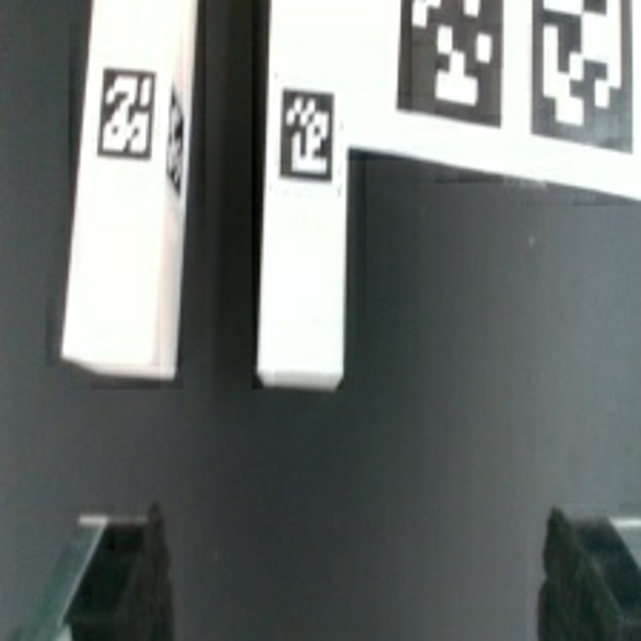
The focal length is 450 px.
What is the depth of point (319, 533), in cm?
18.3
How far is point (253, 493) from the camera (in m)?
0.183
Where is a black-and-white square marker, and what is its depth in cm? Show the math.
Position in the image: (450, 64)
Endpoints: (399, 62), (502, 62)
Apparent size = 502 - 399 = 103 px
Real size ≈ 4.7 cm
Depth = focal length × real size / apparent size = 450 × 4.7 / 103 = 20.5 cm
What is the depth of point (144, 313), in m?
0.157
